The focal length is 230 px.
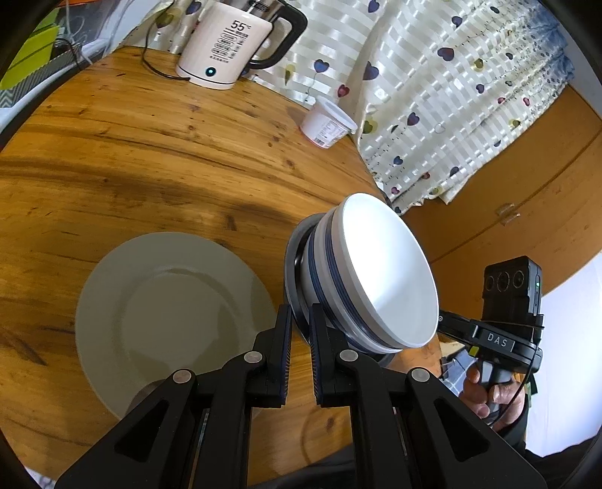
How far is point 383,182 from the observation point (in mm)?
1064

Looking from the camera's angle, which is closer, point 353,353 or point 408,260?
point 353,353

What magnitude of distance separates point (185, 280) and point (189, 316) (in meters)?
0.03

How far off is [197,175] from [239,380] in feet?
0.79

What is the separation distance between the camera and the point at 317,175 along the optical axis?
1.351 ft

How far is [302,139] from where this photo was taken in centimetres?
45.8

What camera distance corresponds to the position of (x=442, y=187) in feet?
3.05

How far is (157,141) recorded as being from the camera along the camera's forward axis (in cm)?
22.2

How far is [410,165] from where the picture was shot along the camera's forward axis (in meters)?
0.94

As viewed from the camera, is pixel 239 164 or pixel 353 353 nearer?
pixel 353 353

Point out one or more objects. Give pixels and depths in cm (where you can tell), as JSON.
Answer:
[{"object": "white lidded tub", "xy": [327, 122], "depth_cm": 43.3}, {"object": "grey plate", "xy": [292, 263], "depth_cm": 13.6}, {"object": "heart-print curtain", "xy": [452, 94], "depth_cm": 61.1}, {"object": "cream electric kettle", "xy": [230, 45]}, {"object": "round wooden table", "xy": [158, 151], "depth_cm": 21.8}]

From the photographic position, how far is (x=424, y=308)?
144mm

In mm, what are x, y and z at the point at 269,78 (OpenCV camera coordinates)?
(-81, -481, 503)

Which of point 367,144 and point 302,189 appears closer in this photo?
point 302,189

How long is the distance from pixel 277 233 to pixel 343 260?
6.71 inches

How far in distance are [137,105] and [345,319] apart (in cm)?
37.5

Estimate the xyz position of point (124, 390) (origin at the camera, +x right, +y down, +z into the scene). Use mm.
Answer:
(-104, 82, 89)

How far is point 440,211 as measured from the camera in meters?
1.00
